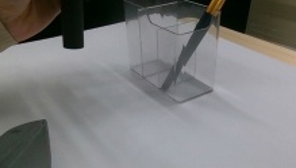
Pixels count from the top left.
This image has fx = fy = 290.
[request] So how far is the holder at (172, 47) from the pens at (196, 37) (inches)? Just the number.
[reply] 1.1
[request] What is the distance between pixel (260, 19) and pixel (238, 164), measured point to point (inches)? Just the number.
[reply] 62.6
[request] From where the camera is, is pixel (120, 64) the more distant one compared to pixel (288, 106)? Answer yes or no.
[reply] Yes
[request] How far away from the viewer does the pens at (196, 37) sit (inches)? Just the number.
[reply] 12.8
